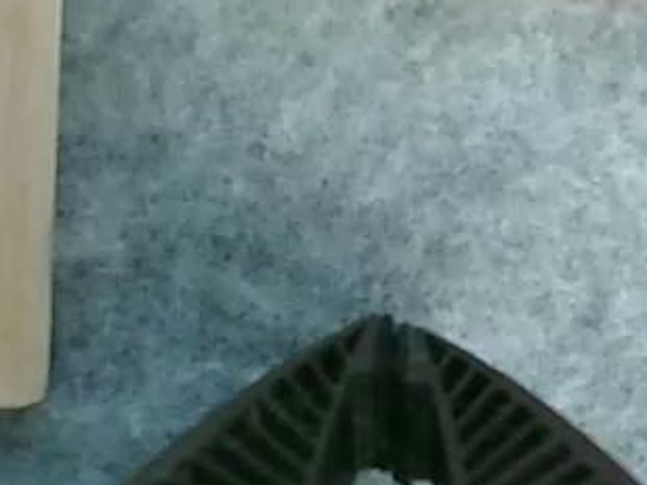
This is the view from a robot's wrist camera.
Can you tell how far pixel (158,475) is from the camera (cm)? 9.9 cm
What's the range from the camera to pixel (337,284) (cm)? 13.8 cm
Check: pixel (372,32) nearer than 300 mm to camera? yes
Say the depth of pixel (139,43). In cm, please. 14.4 cm
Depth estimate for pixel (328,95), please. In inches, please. 5.5 in
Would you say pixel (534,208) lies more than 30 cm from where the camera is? no
